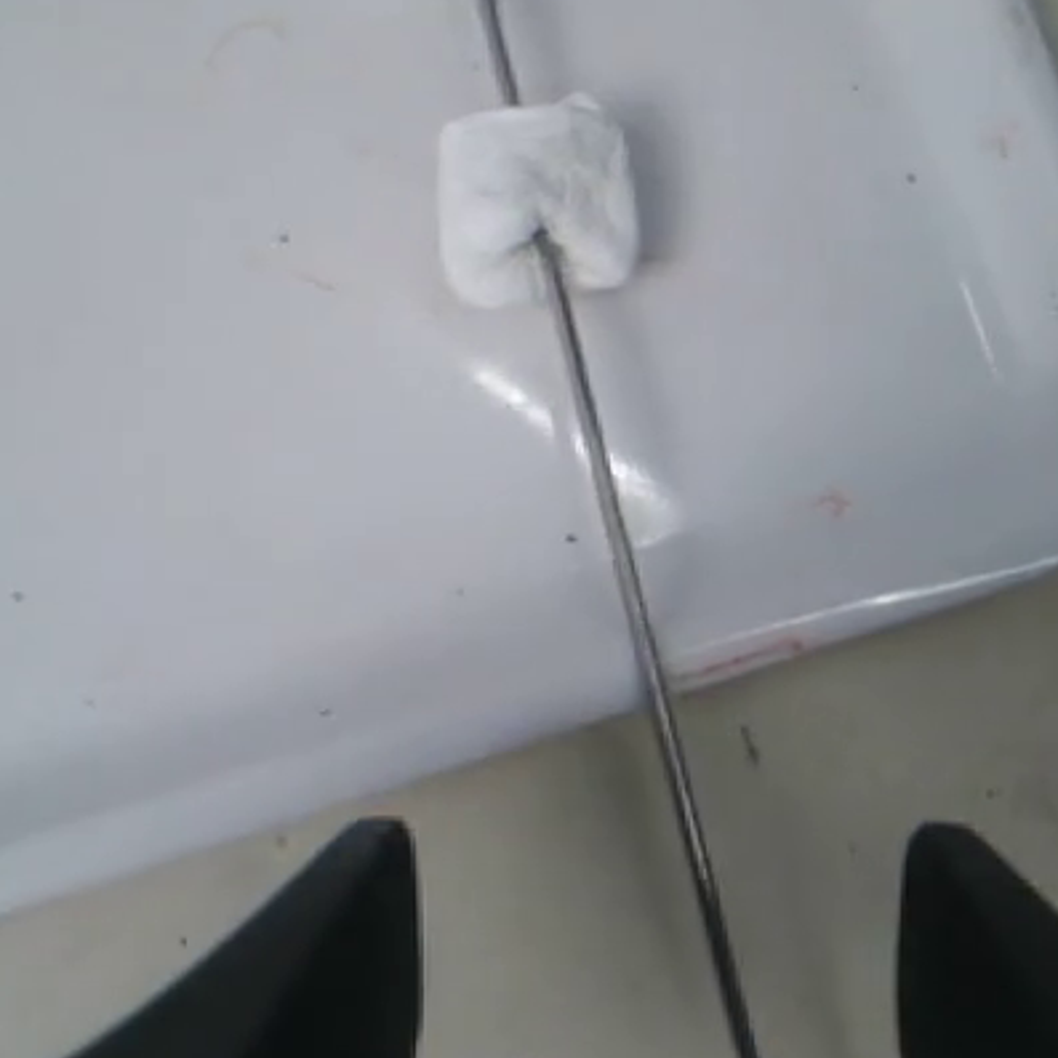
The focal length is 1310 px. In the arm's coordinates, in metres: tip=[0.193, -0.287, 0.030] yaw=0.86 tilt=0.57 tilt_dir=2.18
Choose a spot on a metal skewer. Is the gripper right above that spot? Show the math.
Metal skewer: pixel (662, 707)
Going straight down, the gripper lands at: (618, 891)
Offset right in the picture ≈ 0.004 m
Offset up in the picture ≈ 0.021 m
Picture right, in the arm's axes = (cos(yaw), sin(yaw)) = (cos(0.86), sin(0.86)) = (0.652, 0.758)
Picture up, in the arm's axes = (-sin(yaw), cos(yaw)) = (-0.758, 0.652)
Move = offset right * picture right + offset up * picture up = 0.004 * (0.652, 0.758) + 0.021 * (-0.758, 0.652) = (-0.013, 0.017) m
Goal = tip + move = (0.193, -0.287) + (-0.013, 0.017) = (0.180, -0.270) m
Length of the move = sqrt((-0.013)^2 + 0.017^2) = 0.021 m
Lined up (within 0.02 m)? 0.021 >= 0.02, so no
